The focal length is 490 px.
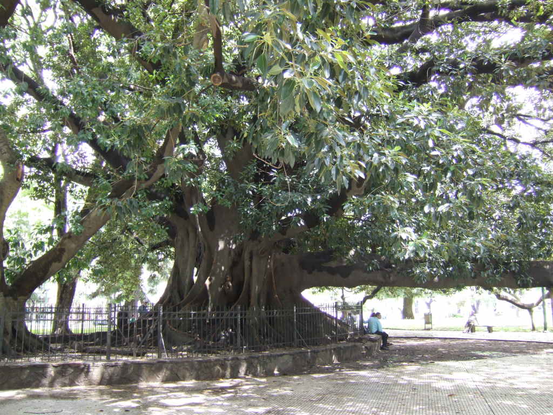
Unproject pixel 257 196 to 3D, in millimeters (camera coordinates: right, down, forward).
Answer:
(-427, -254, 11242)

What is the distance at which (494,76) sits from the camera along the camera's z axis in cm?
1077

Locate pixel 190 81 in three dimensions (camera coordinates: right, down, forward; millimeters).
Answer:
(-1347, -1972, 7676)

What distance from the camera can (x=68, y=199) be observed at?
16.5m

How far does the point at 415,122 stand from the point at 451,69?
405cm

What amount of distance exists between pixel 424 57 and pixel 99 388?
10.1 metres

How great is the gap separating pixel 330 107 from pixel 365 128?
294cm

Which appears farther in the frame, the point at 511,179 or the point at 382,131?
the point at 511,179

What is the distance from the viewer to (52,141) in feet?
38.4

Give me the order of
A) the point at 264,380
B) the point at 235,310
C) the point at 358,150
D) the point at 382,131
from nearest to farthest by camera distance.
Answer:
the point at 358,150, the point at 382,131, the point at 264,380, the point at 235,310

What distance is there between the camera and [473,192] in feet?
22.6

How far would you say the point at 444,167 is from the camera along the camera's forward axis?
722 cm

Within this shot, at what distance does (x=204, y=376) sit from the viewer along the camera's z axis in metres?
9.68

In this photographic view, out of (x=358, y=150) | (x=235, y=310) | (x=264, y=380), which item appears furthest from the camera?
(x=235, y=310)

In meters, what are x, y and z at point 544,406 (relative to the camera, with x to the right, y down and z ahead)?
(3.80, 2.82, 6.98)

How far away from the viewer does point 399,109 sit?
7855 mm

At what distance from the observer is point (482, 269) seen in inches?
508

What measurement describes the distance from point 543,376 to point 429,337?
1146 cm

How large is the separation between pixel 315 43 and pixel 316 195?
503cm

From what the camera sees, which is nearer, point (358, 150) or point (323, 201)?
point (358, 150)

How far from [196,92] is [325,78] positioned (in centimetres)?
355

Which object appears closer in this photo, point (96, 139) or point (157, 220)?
point (96, 139)

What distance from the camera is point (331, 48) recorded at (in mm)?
4789
